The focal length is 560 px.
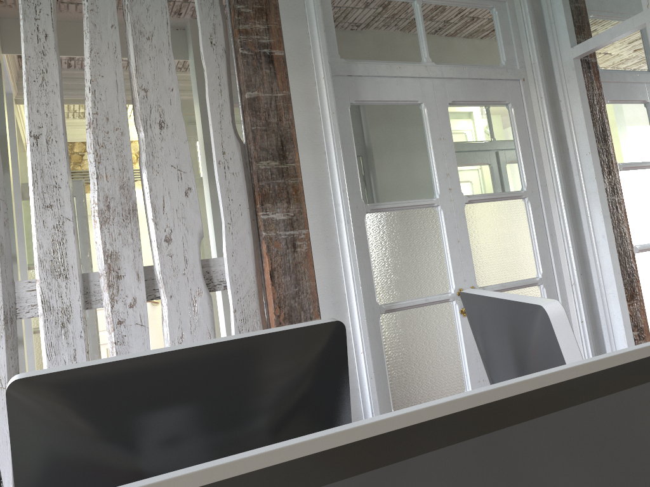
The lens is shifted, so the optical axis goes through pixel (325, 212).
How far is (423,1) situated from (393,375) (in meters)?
1.67

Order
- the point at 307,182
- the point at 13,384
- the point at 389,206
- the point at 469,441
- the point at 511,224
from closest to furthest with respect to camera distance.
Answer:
the point at 469,441 < the point at 13,384 < the point at 307,182 < the point at 389,206 < the point at 511,224

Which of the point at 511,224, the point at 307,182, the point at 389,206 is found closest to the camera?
the point at 307,182

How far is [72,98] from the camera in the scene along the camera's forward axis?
13.4 ft

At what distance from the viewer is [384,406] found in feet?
7.17

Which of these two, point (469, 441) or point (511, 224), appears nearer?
point (469, 441)

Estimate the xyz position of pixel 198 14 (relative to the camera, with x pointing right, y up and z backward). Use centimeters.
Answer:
(-48, 75, -212)

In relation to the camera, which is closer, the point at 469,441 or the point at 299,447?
the point at 299,447

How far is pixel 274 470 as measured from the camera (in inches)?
10.0

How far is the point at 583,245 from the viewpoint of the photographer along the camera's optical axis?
269cm

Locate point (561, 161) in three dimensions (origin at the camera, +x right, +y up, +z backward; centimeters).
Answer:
(114, 25, -272)

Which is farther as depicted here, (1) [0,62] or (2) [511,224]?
(1) [0,62]

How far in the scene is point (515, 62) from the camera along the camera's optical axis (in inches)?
109

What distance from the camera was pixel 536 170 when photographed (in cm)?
270

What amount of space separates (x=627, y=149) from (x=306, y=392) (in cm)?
279

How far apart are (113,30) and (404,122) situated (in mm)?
1209

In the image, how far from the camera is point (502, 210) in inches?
102

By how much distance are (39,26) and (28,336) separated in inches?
98.2

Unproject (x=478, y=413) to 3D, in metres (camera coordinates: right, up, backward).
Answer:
(0.08, -0.11, -0.30)

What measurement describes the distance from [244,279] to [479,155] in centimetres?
125

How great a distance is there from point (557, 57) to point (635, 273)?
3.66 feet

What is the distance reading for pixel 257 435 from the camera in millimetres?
826

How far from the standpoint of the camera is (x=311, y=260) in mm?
2104
